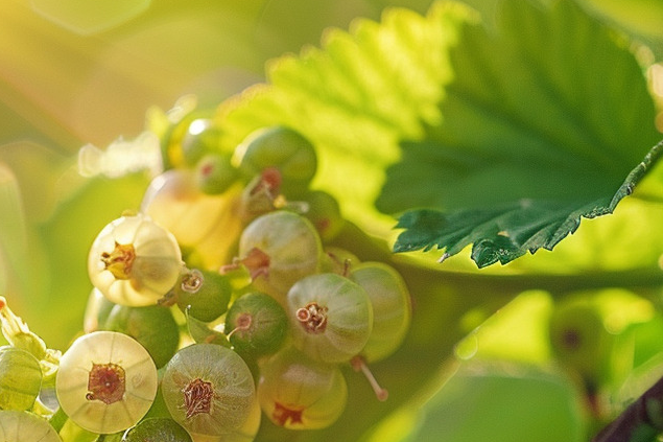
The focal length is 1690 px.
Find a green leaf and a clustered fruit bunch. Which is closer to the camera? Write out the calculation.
Green leaf: pixel (526, 137), depth ≈ 16.9 cm
Clustered fruit bunch: pixel (99, 434), depth ≈ 13.0 cm
Comparison: 13.0 < 16.9
Closer: clustered fruit bunch
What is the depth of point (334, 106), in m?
0.167
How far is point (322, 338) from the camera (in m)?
0.137
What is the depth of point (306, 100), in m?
0.167
